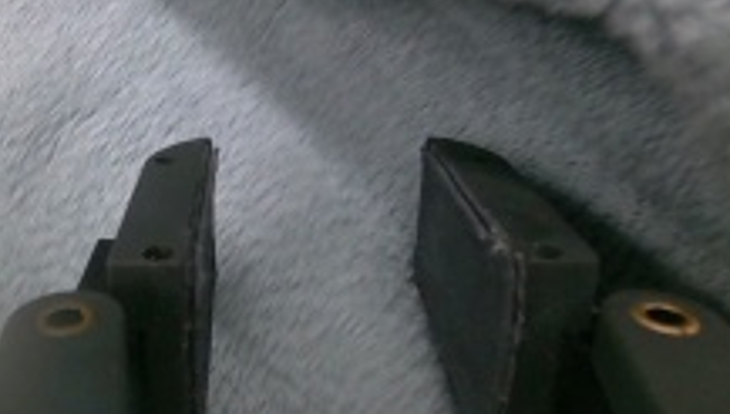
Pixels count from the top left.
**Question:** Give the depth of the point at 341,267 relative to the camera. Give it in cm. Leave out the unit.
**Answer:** 10.6

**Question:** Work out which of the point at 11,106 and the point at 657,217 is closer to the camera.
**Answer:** point at 657,217

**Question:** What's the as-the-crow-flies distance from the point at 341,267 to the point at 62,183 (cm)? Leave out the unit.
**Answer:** 5.1

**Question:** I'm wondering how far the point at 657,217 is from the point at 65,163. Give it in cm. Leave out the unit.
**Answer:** 9.2

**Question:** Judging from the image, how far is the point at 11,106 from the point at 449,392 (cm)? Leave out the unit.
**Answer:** 9.3

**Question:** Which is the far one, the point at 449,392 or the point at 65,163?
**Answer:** point at 65,163

